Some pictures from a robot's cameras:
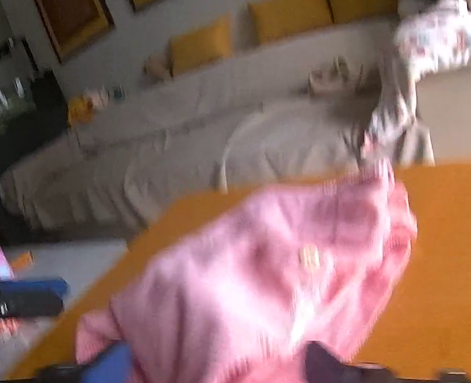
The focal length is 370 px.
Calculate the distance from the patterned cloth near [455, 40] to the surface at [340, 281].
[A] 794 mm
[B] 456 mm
[A] 794 mm
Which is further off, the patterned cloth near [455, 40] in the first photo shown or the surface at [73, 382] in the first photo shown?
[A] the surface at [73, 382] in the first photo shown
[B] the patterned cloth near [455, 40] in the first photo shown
[B] the patterned cloth near [455, 40] in the first photo shown
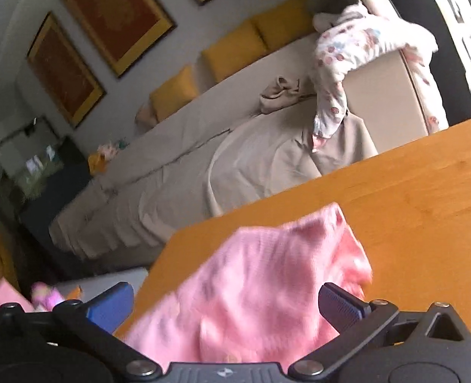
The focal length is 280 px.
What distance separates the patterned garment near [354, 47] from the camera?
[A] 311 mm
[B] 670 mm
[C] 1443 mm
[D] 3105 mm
[B] 670 mm
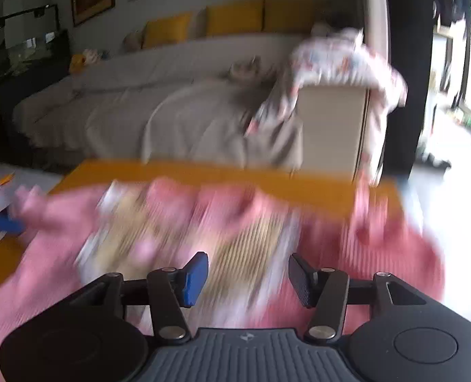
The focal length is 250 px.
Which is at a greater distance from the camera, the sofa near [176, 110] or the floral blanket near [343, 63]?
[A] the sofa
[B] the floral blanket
[A] the sofa
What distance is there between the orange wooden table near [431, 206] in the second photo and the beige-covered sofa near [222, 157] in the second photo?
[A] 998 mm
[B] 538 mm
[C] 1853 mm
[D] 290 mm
[A] 998 mm
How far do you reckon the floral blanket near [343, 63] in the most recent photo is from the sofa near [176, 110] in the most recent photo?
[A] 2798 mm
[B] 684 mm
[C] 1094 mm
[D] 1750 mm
[B] 684 mm
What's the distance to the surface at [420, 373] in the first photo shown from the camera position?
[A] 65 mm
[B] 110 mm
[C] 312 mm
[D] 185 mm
[D] 185 mm
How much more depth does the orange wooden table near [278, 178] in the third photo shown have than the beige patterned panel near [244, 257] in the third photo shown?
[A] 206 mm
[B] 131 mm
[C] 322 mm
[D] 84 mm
[B] 131 mm
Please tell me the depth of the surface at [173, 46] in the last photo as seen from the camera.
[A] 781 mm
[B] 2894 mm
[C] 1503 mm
[C] 1503 mm
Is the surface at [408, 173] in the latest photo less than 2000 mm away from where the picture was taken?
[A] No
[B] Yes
[B] Yes
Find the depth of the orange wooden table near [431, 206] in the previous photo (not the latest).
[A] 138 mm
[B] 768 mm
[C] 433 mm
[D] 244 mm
[D] 244 mm
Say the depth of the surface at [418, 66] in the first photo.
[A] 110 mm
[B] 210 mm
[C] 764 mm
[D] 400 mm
[C] 764 mm
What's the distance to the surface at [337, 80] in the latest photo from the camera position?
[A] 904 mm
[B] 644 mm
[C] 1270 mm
[B] 644 mm
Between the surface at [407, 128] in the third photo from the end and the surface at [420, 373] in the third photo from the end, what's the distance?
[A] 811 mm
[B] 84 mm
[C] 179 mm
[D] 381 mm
[A] 811 mm
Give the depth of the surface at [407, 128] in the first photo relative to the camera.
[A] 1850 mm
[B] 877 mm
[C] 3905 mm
[B] 877 mm
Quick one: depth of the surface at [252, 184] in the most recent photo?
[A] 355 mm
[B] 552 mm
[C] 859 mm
[A] 355 mm
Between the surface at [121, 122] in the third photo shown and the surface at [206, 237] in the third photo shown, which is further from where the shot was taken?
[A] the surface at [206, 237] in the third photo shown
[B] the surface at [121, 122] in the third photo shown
[B] the surface at [121, 122] in the third photo shown
